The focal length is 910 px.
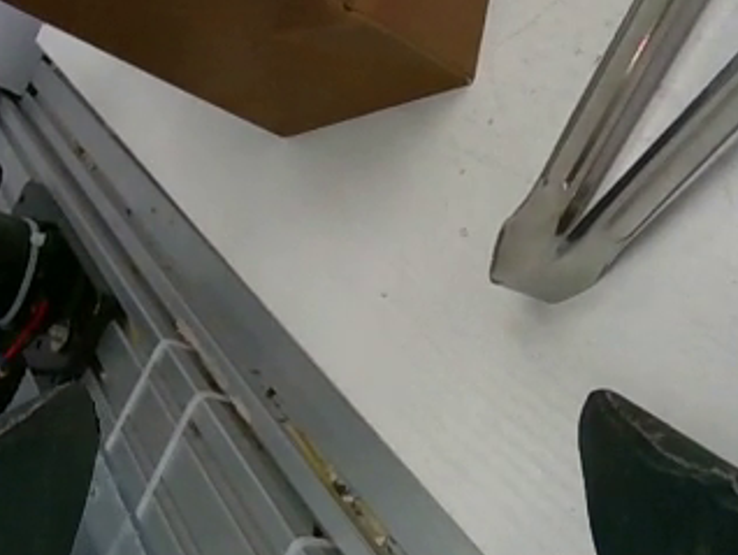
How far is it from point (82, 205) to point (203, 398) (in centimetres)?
22.9

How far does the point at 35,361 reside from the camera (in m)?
0.51

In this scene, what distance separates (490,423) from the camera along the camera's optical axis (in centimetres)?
26.0

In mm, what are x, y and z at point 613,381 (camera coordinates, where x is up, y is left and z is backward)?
(-27, -63, -233)

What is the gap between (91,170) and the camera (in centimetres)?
58.0

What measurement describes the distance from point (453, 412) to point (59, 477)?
0.513 ft

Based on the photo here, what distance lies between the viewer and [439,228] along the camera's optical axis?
0.30 m

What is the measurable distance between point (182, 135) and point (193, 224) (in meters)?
0.06

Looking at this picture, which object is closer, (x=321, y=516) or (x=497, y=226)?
(x=497, y=226)

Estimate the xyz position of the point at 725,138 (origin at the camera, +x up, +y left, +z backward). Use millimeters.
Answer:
(35, -89, -226)

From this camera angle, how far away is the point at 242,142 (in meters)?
0.42

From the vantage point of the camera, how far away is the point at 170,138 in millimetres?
487

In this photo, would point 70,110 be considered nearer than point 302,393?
No

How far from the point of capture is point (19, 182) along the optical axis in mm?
675

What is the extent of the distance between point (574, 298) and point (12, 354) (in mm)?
383

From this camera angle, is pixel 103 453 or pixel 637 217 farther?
pixel 103 453

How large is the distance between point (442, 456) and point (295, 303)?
4.19 inches

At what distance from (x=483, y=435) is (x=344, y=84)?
141 mm

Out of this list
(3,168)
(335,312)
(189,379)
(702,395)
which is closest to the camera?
(702,395)

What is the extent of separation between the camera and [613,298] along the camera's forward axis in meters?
0.24

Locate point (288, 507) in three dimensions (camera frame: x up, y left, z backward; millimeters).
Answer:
(-83, 29, -325)

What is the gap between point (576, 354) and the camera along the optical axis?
24.5cm

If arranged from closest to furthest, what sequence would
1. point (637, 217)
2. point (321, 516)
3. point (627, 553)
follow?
point (627, 553)
point (637, 217)
point (321, 516)
